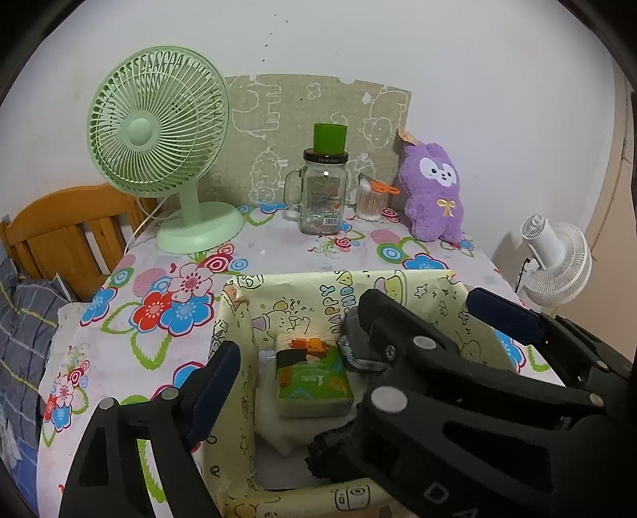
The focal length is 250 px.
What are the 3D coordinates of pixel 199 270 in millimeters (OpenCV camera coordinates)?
(-177, -11, 326)

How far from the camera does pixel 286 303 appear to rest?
18.9 cm

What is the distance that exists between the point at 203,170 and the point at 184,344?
0.728 ft

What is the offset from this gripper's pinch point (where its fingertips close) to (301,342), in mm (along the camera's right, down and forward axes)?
(-16, 17, 66)

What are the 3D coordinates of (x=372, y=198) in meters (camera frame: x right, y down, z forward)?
(0.097, -0.153, 0.443)

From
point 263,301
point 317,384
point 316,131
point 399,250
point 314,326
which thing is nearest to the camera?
point 317,384

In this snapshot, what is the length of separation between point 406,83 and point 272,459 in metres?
0.620

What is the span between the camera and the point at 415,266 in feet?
1.209

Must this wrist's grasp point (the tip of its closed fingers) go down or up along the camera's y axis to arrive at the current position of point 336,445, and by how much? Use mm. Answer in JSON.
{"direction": "down", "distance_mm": 67}

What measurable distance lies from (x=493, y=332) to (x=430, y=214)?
1.047 feet

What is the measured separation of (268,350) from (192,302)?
13.3 cm

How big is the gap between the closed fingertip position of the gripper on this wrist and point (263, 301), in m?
0.072

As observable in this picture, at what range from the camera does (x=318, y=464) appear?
4.85 inches

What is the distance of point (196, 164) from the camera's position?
0.867 feet

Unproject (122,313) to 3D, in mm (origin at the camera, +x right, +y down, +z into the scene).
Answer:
(-268, 47, 247)

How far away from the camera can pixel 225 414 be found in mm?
109

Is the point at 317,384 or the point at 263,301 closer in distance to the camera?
the point at 317,384

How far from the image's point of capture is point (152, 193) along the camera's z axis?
26.9cm

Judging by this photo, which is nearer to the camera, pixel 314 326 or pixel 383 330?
pixel 383 330

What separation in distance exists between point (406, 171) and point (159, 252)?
481 millimetres

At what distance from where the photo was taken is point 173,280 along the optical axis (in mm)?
306

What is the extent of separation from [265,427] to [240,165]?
47.4 cm

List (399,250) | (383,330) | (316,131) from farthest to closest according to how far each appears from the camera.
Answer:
(399,250), (316,131), (383,330)

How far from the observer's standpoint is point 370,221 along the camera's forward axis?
1.576 ft

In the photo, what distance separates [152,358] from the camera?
21.0cm

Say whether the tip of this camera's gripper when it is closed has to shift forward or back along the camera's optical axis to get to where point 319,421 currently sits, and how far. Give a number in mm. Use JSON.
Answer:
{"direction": "forward", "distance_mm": 24}

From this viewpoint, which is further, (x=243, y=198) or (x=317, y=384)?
(x=243, y=198)
